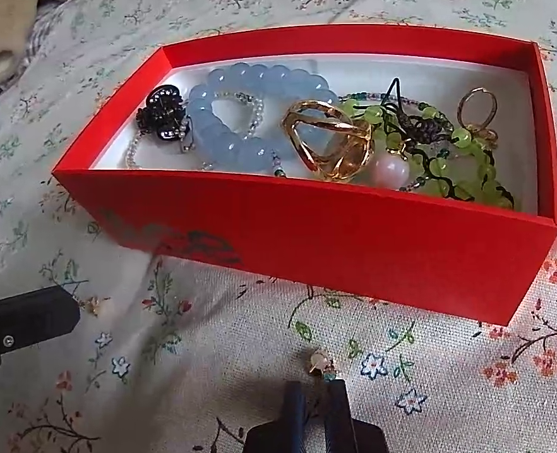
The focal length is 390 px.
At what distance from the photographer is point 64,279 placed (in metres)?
0.188

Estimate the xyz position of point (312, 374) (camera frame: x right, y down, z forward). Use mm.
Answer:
(11, 49, 122)

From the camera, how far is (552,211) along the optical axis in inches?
2.81

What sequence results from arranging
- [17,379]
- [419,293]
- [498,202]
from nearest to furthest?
[498,202]
[419,293]
[17,379]

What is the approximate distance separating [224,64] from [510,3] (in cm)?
26.9

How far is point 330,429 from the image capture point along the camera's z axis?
87 mm

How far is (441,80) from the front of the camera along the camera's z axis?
133mm

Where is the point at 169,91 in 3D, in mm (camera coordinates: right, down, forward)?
(-49, -61, 163)

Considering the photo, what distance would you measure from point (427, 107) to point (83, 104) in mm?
290

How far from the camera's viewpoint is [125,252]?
0.186m

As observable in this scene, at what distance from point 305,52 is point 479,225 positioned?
118mm

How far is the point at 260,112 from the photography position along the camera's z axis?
155 millimetres

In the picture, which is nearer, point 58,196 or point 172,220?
point 172,220

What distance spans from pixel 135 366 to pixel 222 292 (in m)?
0.049

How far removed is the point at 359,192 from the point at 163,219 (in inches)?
3.19

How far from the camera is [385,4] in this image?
0.282 metres

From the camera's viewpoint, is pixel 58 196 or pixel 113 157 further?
pixel 58 196

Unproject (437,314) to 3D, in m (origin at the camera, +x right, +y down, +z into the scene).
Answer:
(0.054, 0.029, 0.121)

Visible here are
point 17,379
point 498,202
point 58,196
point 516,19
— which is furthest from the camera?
point 516,19

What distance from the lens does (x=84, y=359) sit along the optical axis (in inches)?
6.16

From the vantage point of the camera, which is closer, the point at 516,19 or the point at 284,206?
the point at 284,206

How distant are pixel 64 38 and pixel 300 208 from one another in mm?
645

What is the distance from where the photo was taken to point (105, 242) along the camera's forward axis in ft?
0.635
